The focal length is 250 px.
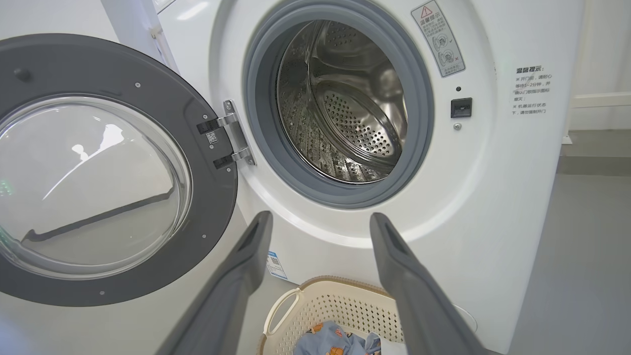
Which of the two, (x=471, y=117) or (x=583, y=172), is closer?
(x=471, y=117)

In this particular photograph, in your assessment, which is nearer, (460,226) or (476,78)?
(476,78)

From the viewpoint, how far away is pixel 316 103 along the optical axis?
69.8cm

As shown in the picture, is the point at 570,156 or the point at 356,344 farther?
the point at 570,156

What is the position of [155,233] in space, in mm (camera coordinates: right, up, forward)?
(-295, -103, 444)

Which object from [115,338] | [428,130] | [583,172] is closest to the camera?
[428,130]

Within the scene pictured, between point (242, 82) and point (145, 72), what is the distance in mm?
146

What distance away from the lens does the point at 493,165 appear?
272mm

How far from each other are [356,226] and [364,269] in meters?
0.092

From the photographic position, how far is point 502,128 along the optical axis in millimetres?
250

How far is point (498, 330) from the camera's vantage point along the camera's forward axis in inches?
14.80

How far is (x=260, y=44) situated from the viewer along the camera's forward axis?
0.371 m

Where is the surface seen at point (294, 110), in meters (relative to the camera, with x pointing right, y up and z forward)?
(-0.056, 0.176, 0.651)

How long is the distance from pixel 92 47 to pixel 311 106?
0.477 metres

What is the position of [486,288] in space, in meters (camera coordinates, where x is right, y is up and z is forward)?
(0.246, -0.161, 0.352)

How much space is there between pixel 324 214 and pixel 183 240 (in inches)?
10.93

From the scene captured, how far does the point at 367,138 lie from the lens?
0.701 m

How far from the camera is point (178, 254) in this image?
1.556 ft

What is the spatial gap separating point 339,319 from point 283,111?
0.466 meters

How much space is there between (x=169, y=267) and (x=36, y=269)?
190 mm

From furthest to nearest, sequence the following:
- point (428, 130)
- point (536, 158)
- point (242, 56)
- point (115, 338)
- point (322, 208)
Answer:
1. point (115, 338)
2. point (322, 208)
3. point (242, 56)
4. point (428, 130)
5. point (536, 158)

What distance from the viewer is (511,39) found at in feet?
0.703

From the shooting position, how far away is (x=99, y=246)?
0.388 m
